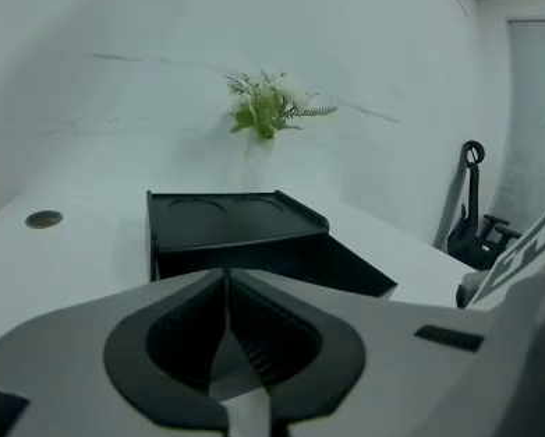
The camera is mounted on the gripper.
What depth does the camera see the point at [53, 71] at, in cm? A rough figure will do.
That's 18 cm.

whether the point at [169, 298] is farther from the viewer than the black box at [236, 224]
No.

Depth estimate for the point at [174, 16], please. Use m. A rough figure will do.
It's 0.25 m away.

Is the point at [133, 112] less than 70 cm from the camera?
Yes.

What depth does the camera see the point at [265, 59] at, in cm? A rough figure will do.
Depth: 38 cm.

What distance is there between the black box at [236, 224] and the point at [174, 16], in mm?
I get 400 mm.

